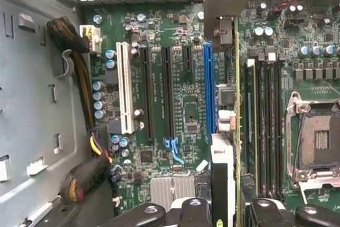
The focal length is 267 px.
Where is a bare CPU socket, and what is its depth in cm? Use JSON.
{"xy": [324, 140], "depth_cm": 27.9}
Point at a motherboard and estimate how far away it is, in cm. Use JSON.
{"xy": [175, 120], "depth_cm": 26.9}
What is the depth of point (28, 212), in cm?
16.4
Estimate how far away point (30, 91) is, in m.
0.17
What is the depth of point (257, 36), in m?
0.27
